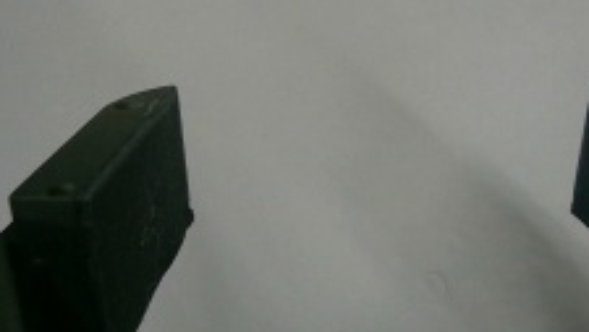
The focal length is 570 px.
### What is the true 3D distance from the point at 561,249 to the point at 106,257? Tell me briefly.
About 9.6 centimetres apart.

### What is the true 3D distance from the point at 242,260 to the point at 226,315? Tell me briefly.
About 1.4 centimetres apart.

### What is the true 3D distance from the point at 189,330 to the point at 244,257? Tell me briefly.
About 2.2 centimetres apart.

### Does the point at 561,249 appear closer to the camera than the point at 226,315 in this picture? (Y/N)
Y

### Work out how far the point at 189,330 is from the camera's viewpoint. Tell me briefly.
Somewhere near 14.7 centimetres.

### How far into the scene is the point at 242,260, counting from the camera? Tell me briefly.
I'd say 15.0 centimetres.

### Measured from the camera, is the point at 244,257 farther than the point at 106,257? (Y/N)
Y

